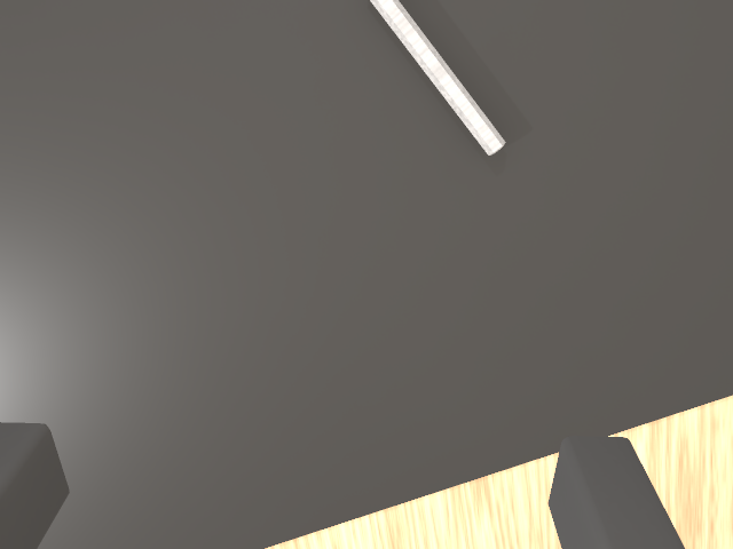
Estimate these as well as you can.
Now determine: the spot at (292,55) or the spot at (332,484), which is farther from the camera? The spot at (332,484)
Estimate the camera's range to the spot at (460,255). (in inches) Approximately 6.8 in
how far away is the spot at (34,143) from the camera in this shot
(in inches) Approximately 6.8 in
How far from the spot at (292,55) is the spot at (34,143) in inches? Approximately 3.2 in
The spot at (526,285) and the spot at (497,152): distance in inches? Approximately 1.5 in
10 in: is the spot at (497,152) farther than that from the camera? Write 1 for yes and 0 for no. 0
